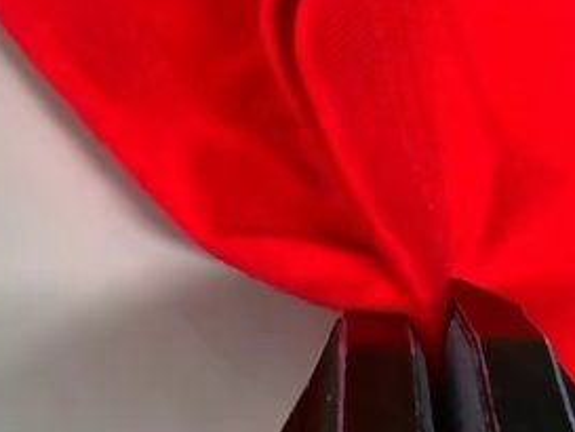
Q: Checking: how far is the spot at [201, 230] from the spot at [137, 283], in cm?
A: I'd say 1.5 cm.
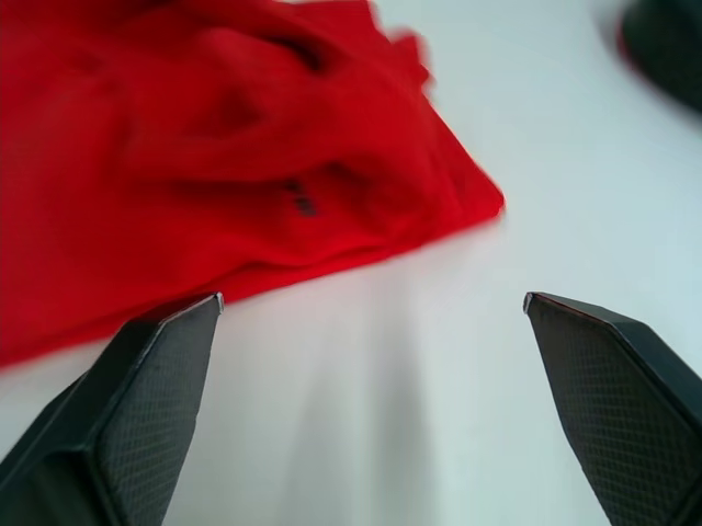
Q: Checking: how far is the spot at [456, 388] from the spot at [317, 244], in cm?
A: I'd say 7.1 cm.
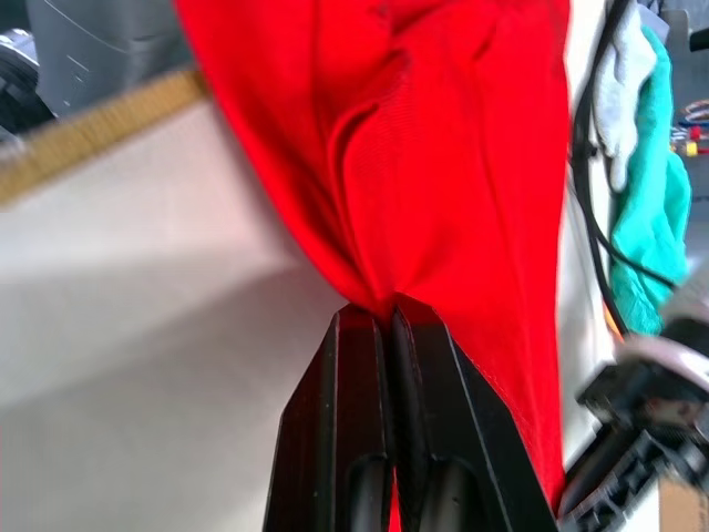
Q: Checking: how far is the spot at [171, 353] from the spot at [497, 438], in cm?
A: I'd say 6.5 cm.
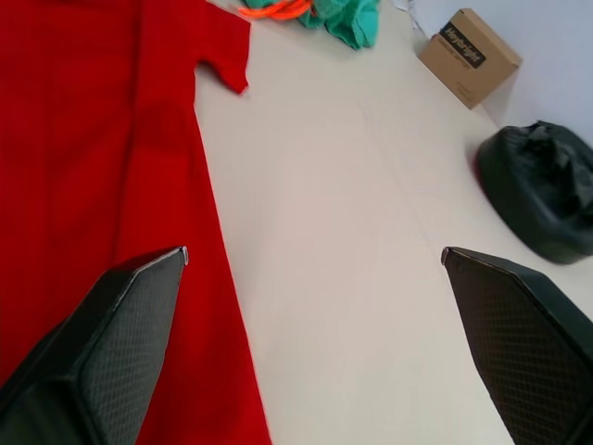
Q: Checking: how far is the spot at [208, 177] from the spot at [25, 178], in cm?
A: I'd say 8.8 cm.
